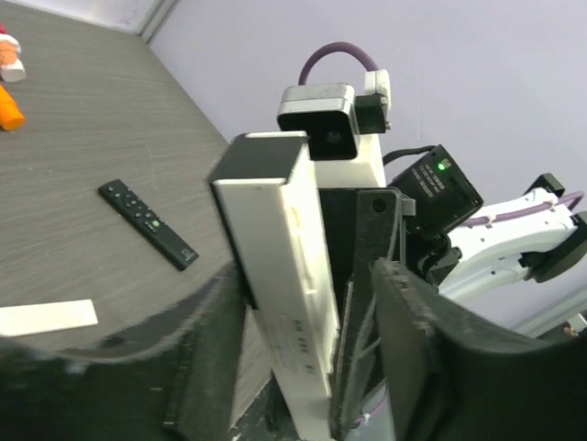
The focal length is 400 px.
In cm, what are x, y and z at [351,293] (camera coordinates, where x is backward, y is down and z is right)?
(-19.3, 3.6, 2.9)

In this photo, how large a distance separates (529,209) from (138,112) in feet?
2.076

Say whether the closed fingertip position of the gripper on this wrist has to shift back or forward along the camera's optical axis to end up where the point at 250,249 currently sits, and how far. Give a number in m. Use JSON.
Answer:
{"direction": "back", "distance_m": 0.034}

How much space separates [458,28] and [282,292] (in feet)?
2.418

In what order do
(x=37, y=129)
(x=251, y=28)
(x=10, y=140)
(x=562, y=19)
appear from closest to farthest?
(x=10, y=140) < (x=37, y=129) < (x=562, y=19) < (x=251, y=28)

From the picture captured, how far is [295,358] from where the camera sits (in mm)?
146

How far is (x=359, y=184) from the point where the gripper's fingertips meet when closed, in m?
0.102

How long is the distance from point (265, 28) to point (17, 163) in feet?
1.803

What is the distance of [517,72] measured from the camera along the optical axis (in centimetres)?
66.3

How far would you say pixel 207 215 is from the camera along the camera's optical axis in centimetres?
66.3

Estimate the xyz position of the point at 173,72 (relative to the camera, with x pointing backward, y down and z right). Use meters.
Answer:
(-0.937, -0.342, -0.273)

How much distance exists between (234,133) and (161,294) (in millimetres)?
495

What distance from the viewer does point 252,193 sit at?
101 millimetres

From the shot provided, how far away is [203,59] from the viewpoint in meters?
0.900

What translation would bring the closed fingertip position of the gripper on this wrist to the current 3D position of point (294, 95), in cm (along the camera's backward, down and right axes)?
(-7.5, -8.9, -0.8)

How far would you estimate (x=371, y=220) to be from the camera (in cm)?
20.8

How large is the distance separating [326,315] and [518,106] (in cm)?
70.1

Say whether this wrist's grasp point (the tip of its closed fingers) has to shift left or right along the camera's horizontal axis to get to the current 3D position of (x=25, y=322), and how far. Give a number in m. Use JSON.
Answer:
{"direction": "left", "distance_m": 0.250}

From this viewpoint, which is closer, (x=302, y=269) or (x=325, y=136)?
(x=302, y=269)

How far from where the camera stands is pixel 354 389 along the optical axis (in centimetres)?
17.2

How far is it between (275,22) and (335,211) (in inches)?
28.27

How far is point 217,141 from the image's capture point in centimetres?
84.8

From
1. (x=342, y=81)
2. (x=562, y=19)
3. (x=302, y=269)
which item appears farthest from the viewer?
(x=342, y=81)

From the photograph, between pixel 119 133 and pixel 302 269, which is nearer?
pixel 302 269

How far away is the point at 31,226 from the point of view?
1.447ft

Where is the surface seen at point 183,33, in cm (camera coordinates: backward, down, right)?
(-90.7, -41.8, -24.3)

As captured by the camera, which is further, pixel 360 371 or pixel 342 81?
pixel 342 81
